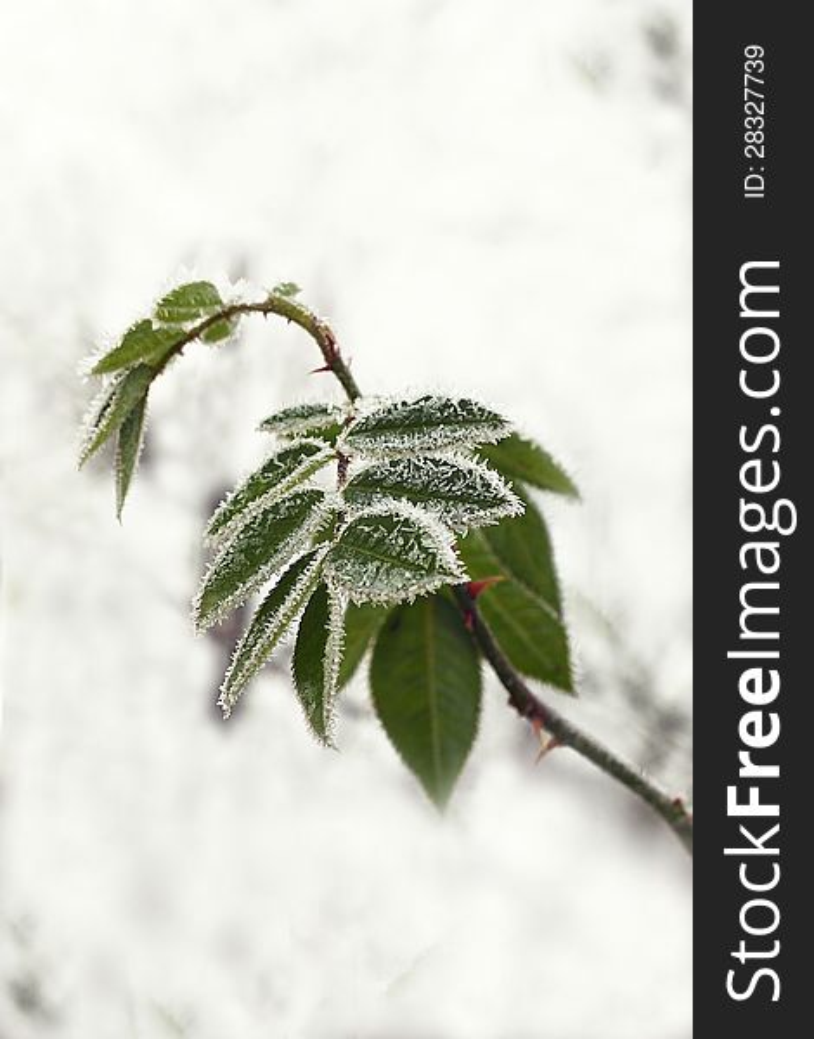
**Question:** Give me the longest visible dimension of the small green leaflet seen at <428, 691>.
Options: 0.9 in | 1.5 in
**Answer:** 1.5 in

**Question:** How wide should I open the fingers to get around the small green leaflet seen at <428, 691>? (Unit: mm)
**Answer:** 20 mm

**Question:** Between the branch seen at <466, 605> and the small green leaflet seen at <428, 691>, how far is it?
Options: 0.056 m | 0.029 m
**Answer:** 0.029 m

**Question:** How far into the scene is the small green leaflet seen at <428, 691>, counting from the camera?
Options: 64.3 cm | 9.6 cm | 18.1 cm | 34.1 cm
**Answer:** 34.1 cm

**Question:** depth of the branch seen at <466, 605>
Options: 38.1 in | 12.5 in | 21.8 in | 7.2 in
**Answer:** 12.5 in

